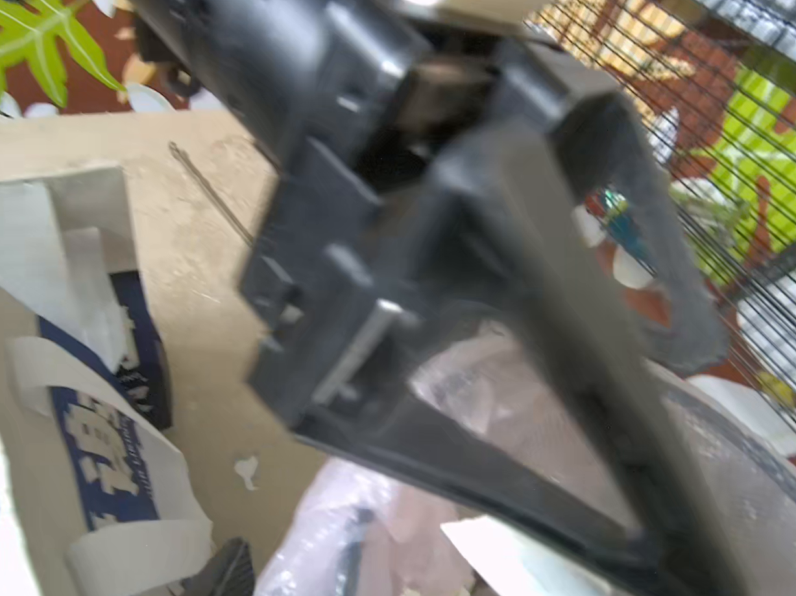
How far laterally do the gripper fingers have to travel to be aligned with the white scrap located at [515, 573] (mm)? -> Estimate: 27 millimetres right.
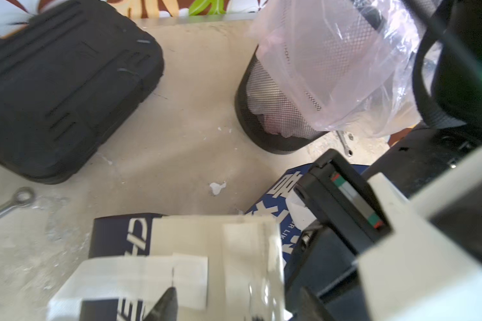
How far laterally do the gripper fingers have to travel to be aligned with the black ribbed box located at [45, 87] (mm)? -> Estimate: 224 millimetres left.
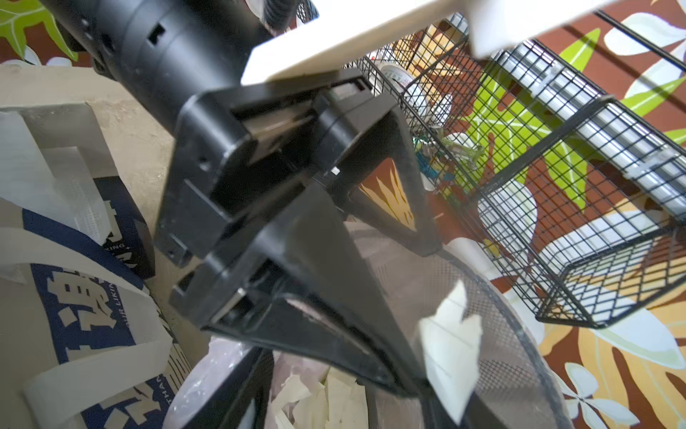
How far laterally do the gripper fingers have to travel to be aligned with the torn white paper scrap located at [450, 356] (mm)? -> Estimate: 33 millimetres right.
